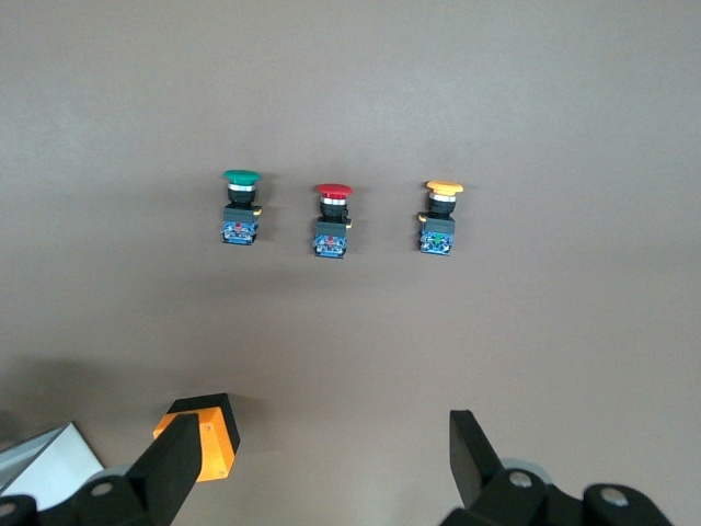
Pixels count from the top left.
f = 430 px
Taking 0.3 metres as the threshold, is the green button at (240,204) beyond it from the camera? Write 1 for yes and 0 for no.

1

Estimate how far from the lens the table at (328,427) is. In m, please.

approx. 0.559 metres

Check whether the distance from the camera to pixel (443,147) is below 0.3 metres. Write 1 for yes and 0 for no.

0

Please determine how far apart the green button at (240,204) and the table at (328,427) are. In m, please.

approx. 0.311 metres

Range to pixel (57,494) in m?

approx. 0.487 metres

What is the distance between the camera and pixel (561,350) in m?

approx. 0.530 metres

